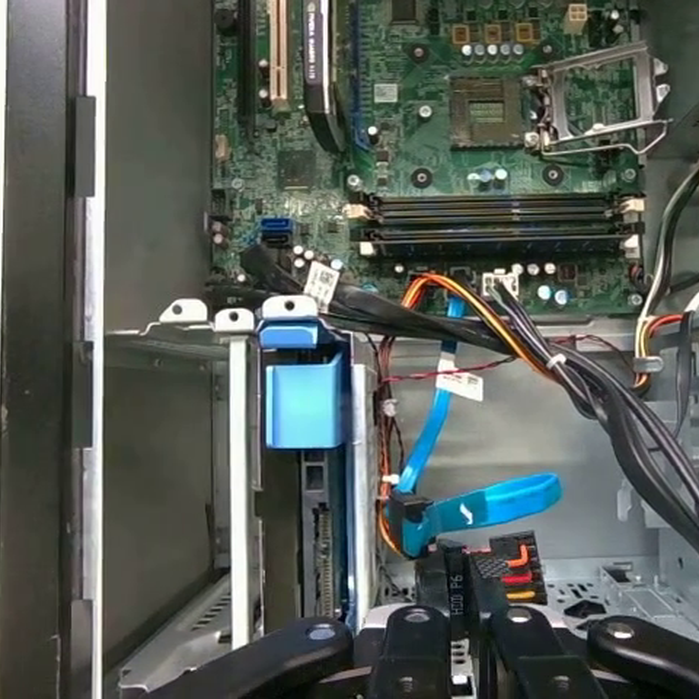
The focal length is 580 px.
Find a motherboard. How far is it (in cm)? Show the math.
Pixel: (380, 156)
Edge pixels: (214, 158), (638, 158)
Span in the image = 638 - 214 = 424 px
Physical span ≈ 24.1 cm
Depth = focal length × physical span / span in the image = 580 × 24.1 / 424 = 33.0 cm
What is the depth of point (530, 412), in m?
0.340
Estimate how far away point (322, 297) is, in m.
0.257
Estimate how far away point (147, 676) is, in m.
0.183
